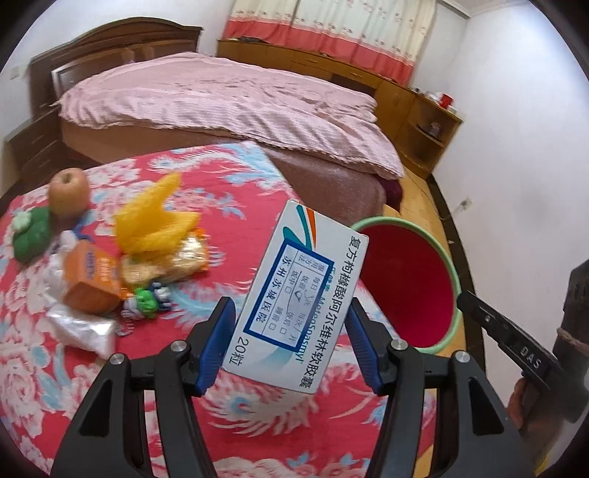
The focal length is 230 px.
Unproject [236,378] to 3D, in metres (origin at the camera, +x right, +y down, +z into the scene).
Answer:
(-0.045, 0.110, 0.157)

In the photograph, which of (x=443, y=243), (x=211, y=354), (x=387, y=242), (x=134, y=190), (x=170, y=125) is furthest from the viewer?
(x=443, y=243)

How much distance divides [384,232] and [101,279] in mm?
409

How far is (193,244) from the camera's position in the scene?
8.33 inches

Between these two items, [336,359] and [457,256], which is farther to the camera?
[457,256]

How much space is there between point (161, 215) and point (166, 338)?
11.2cm

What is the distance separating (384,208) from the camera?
0.72 meters

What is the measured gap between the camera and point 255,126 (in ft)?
2.14

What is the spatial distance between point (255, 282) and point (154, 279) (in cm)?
13.5

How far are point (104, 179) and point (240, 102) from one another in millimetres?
648

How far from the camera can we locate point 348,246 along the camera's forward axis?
113 millimetres

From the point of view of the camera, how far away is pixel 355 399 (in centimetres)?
16.2

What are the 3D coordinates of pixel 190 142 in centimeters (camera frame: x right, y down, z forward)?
(-34.3, -34.4, 66.0)

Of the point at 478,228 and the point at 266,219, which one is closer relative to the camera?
the point at 266,219

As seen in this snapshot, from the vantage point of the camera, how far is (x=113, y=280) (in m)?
0.15

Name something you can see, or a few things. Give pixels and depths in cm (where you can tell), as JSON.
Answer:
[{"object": "clear plastic bag", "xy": [85, 327]}, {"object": "green toy", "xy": [31, 233]}, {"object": "yellow foam net", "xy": [154, 217]}, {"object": "red flowered table", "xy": [228, 176], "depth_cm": 32.7}, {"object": "snack packet", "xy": [176, 263], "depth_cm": 19.2}, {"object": "apple", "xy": [69, 191]}]

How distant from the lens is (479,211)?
1.13 meters

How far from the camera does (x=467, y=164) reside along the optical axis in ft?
4.42
